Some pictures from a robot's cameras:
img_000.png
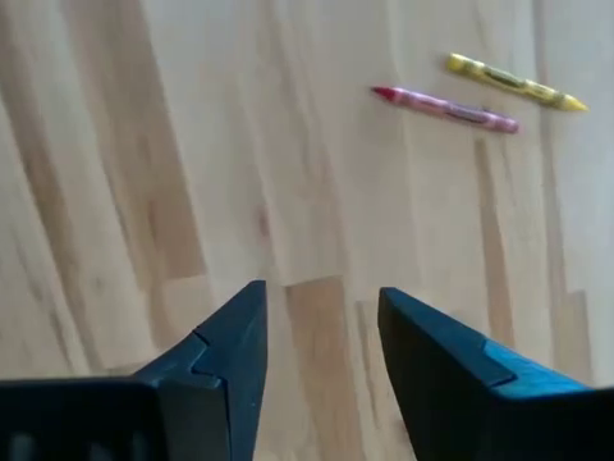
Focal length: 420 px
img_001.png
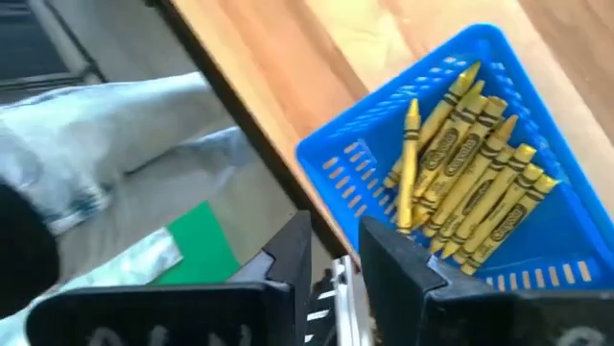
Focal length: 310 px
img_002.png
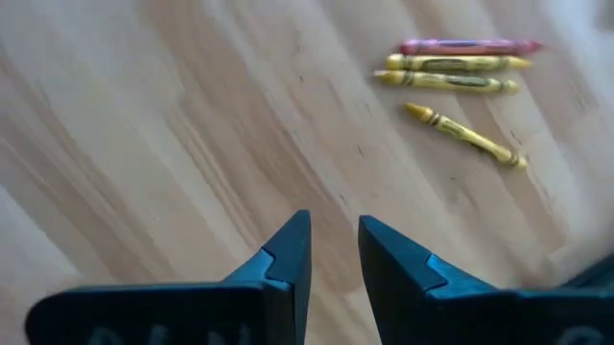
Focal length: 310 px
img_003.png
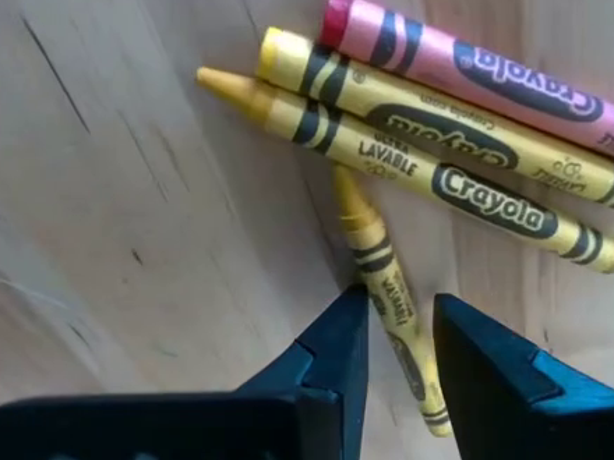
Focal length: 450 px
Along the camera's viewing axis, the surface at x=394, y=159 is 8 centimetres out.
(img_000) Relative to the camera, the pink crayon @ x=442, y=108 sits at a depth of 26 centimetres.
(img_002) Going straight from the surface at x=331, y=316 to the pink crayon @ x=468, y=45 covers 20 centimetres.
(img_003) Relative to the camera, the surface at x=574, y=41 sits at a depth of 7 centimetres.
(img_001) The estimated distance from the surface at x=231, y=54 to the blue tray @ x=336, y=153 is 13 centimetres.
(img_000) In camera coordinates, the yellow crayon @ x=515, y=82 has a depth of 26 centimetres.
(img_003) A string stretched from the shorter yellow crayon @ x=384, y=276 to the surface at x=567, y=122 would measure 5 centimetres.
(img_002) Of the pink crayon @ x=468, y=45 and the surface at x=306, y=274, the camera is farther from the pink crayon @ x=468, y=45.
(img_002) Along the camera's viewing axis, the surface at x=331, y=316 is 22 centimetres out.
